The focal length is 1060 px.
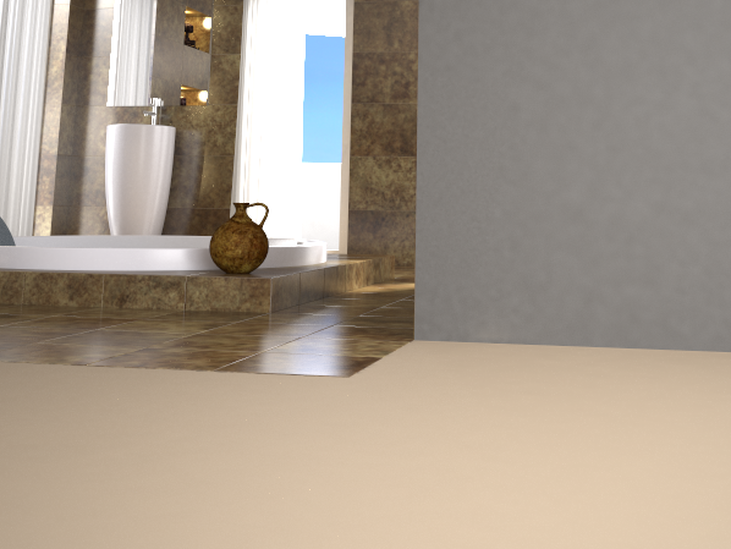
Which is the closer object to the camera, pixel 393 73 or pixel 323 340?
pixel 323 340

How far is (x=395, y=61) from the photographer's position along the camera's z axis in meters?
7.16

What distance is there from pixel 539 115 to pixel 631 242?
0.45 metres

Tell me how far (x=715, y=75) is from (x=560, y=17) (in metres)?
0.49

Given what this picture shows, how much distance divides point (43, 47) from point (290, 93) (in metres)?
1.70

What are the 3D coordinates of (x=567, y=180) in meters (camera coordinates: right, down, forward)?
(0.60, -0.27, 3.16)

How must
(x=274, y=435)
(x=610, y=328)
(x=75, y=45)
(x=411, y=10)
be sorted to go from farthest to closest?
(x=75, y=45) > (x=411, y=10) > (x=610, y=328) > (x=274, y=435)

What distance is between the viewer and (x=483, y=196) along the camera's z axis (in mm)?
3231

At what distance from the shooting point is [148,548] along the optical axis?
1371 mm

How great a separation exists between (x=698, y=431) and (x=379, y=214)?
529 centimetres

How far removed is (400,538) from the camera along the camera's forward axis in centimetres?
140

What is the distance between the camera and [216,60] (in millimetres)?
7483

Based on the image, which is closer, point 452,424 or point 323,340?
point 452,424

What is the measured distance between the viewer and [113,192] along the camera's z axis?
7.28m

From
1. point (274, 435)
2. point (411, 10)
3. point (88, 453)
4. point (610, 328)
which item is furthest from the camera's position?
point (411, 10)

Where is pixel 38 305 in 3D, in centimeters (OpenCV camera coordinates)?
(-125, 10, 431)

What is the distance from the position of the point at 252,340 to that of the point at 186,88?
4620mm

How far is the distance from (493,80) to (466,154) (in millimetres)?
242

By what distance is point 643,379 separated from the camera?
102 inches

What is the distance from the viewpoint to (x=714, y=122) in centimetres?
305

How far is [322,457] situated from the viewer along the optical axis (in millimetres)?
1818

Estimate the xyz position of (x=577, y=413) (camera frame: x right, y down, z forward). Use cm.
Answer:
(41, 26, 218)

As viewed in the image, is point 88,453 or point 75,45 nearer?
point 88,453
